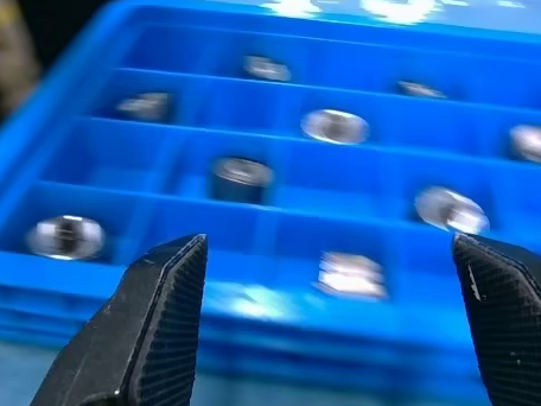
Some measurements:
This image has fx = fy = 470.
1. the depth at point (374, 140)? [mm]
It's about 269 mm away.
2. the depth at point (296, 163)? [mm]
It's about 242 mm away.
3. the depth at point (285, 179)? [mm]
It's about 249 mm away.
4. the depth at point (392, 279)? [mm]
It's about 191 mm away.
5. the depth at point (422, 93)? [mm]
It's about 279 mm away.
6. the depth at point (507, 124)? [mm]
It's about 258 mm away.
